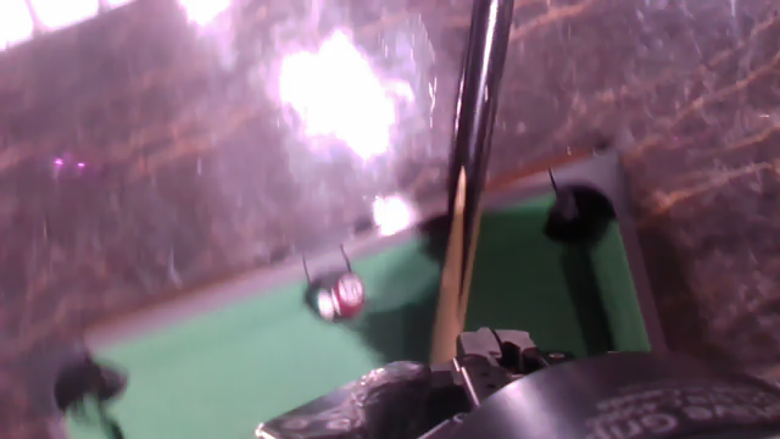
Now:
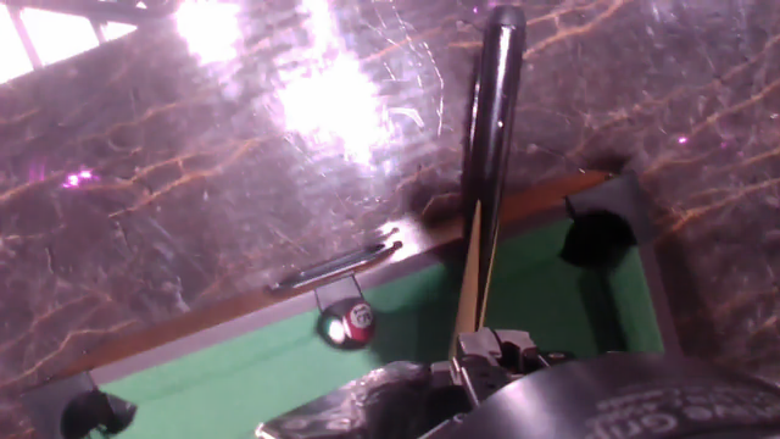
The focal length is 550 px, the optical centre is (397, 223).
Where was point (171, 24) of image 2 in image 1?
out of view
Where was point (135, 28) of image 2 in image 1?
out of view
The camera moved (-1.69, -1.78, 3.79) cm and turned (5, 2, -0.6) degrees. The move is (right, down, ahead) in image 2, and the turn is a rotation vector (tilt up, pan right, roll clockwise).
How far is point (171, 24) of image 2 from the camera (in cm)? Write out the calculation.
Match in image 1: out of view, so can't triangulate
Depth ≈ 31.7 cm
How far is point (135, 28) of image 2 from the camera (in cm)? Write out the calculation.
Match in image 1: out of view, so can't triangulate
Depth ≈ 31.6 cm
